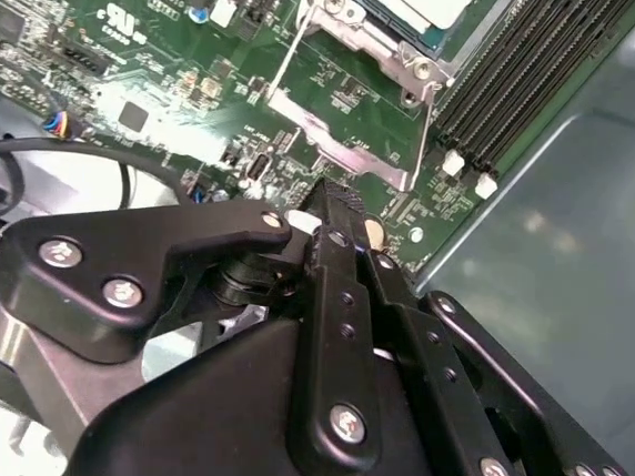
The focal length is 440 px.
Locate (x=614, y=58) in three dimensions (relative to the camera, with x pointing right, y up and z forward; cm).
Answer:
(13.2, 8.0, 19.7)

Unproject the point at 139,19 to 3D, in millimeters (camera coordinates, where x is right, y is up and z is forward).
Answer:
(-74, 91, 177)

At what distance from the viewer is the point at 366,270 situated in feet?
0.419

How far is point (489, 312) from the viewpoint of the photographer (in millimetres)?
189

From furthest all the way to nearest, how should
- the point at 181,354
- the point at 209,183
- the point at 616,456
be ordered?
the point at 209,183 > the point at 181,354 > the point at 616,456

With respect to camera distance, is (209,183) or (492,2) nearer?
(492,2)

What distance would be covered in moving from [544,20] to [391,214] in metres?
0.108

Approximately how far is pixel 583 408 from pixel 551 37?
0.151m

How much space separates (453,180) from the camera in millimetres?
221

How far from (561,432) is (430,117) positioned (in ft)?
0.481

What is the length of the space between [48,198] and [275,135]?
12.5 cm

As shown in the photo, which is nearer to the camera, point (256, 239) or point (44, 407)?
point (44, 407)

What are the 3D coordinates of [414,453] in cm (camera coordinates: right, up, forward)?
(1.6, -3.7, 7.5)

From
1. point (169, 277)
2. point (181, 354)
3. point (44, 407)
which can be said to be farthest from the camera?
point (181, 354)

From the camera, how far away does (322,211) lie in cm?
15.1

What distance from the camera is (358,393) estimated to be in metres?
0.072

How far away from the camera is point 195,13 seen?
171mm

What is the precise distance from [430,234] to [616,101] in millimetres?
99

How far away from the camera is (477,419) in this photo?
8.0cm

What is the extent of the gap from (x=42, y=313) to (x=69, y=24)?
0.160 m

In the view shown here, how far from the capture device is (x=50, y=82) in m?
0.186

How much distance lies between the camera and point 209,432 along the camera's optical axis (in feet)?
0.202

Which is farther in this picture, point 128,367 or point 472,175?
point 472,175
